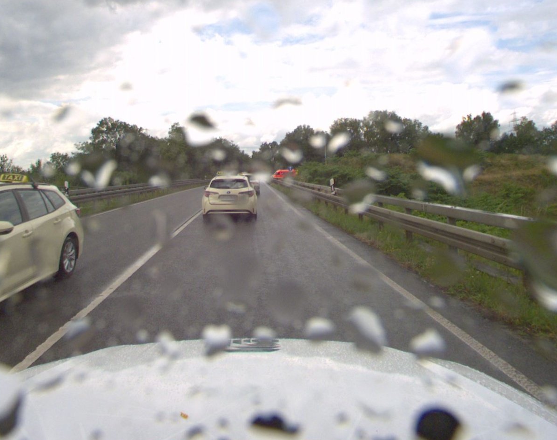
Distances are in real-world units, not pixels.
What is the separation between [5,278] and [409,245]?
23.5 ft

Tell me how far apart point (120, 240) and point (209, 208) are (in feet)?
12.3

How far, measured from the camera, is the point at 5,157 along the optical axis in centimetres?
6944

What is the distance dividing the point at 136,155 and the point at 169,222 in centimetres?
6640

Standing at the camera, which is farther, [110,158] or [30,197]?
[110,158]

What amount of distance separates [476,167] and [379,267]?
7229cm

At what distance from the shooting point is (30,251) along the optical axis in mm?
5343

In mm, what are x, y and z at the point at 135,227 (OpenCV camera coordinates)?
(-4071, 209, 12508)

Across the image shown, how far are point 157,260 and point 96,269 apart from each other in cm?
106

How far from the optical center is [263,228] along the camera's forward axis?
40.4 feet

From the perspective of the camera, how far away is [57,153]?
72.2m

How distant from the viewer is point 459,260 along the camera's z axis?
6.98 m

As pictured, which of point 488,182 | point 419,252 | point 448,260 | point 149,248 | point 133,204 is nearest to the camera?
point 448,260

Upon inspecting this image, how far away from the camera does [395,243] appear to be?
922 cm

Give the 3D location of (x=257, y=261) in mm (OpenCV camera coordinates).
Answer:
(-397, 689, 7790)

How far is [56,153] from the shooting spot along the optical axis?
72.2 m

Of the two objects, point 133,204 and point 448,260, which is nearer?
point 448,260

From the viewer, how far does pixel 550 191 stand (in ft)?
216

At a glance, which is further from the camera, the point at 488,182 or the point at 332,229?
the point at 488,182

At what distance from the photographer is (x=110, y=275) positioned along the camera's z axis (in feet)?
22.2

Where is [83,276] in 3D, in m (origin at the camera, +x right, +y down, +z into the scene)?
(-2.87, 0.82, 6.51)

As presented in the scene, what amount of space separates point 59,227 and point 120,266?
4.48 ft

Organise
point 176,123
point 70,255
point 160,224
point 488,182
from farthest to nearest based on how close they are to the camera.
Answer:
point 176,123 > point 488,182 > point 160,224 > point 70,255
